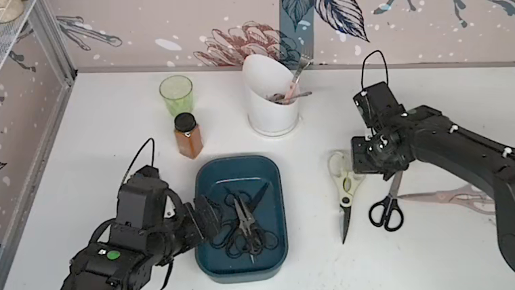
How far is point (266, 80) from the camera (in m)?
1.07
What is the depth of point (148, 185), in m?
0.67
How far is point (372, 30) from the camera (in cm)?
121.9
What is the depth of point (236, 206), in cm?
96.2
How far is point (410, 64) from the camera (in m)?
1.27
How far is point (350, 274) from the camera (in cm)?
89.8
